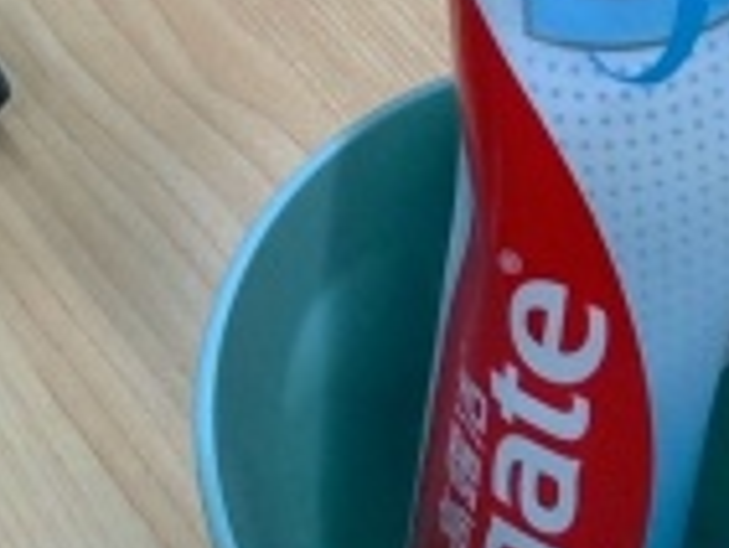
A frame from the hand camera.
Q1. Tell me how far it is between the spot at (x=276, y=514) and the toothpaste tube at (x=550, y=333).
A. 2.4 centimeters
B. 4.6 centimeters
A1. B

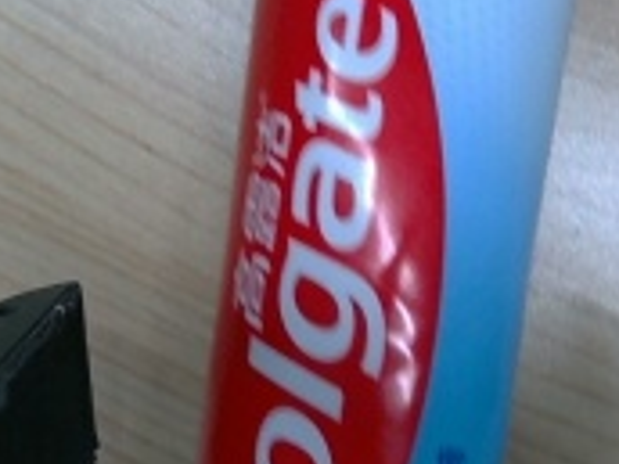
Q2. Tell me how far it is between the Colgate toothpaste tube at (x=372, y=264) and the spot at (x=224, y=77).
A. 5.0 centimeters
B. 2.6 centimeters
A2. A

